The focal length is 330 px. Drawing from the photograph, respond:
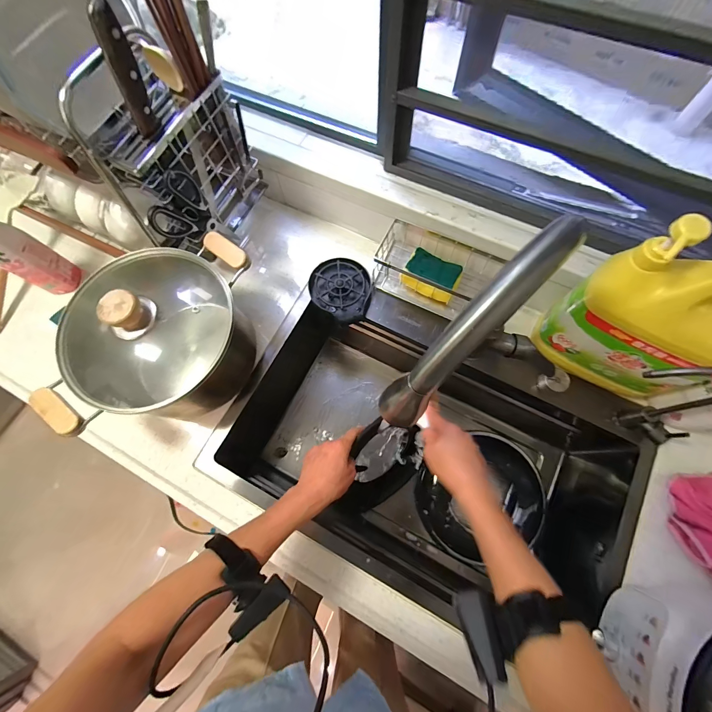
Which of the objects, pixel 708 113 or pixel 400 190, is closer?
pixel 400 190

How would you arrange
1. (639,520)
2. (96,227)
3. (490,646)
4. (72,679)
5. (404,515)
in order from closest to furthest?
(72,679), (490,646), (639,520), (96,227), (404,515)

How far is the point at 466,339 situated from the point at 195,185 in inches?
19.47

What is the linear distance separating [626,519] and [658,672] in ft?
0.664

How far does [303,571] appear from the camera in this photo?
1.651 feet

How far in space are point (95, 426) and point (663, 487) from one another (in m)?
0.943

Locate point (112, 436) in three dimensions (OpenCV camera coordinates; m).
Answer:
(-0.427, 0.142, 0.575)

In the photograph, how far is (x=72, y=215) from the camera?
24.83 inches

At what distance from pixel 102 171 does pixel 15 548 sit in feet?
5.523

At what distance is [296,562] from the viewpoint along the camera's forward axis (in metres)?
0.510

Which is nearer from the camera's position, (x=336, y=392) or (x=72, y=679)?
(x=72, y=679)

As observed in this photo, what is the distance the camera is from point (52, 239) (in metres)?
0.728

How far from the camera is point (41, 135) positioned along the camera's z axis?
0.415 metres

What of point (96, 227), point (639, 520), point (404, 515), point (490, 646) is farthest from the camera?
point (404, 515)

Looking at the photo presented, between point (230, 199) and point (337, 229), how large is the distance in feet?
0.742

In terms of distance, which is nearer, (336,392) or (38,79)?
(38,79)

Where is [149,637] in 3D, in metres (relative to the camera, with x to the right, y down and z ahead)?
(-0.182, 0.248, 0.289)

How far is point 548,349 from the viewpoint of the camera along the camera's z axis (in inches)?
21.56

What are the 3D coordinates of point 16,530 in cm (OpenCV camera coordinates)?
(-136.6, 70.1, 131.9)

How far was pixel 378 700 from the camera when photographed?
1.487 feet

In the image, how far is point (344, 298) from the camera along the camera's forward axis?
2.095ft

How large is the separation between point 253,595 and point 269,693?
19.7cm

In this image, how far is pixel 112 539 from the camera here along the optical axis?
1.265 metres
